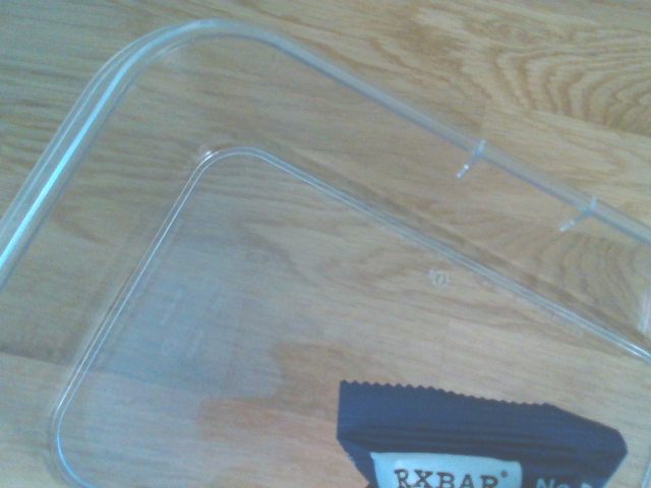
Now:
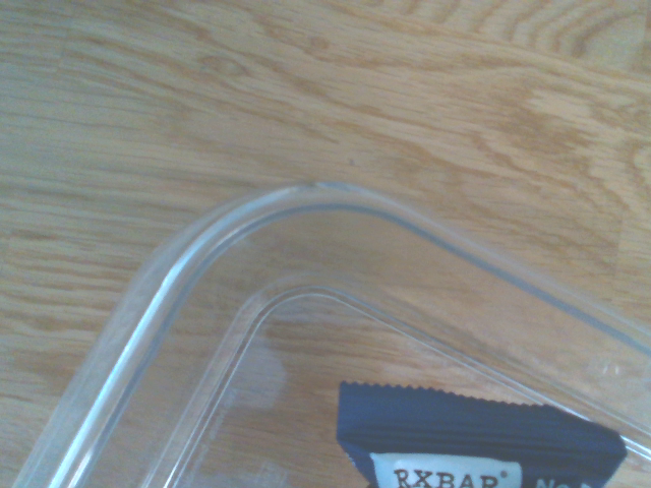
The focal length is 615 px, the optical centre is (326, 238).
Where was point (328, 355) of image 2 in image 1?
[253, 198]
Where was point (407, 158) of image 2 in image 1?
[319, 55]
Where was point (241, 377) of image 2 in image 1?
[186, 212]
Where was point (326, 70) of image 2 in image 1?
out of view
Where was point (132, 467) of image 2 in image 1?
[102, 273]
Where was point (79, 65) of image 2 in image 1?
out of view
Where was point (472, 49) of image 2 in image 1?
out of view
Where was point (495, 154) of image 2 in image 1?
[388, 54]
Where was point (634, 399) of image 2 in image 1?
[491, 238]
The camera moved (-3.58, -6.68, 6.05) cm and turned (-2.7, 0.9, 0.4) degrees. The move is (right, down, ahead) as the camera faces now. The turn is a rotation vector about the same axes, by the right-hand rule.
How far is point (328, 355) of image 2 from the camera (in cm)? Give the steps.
Same point in image 1: (253, 198)
Lens distortion: small
Corrected for the turn = (253, 198) rotated by (2.7, -0.9, -0.4) degrees = (242, 169)
Disparity in y = 169 - 355 = -186 px
Pixels from centre = 169 - 238 = -69 px
Depth = (focal length * move down - pixels from centre * move ahead) / disparity = (615 * (-6.68) - (-69) * 6.05) / (-186) = (-4108.2 - (-417.45)) / (-186) = -3690.75 / (-186) = 19.8 cm
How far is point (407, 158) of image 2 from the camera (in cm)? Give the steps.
Same point in image 1: (319, 55)
Lens distortion: small
Corrected for the turn = (319, 55) rotated by (2.7, -0.9, -0.4) degrees = (308, 23)
Disparity in y = 23 - 158 = -135 px
Pixels from centre = 23 - 238 = -215 px
Depth = (focal length * move down - pixels from centre * move ahead) / disparity = (615 * (-6.68) - (-215) * 6.05) / (-135) = (-4108.2 - (-1300.75)) / (-135) = -2807.45 / (-135) = 20.8 cm
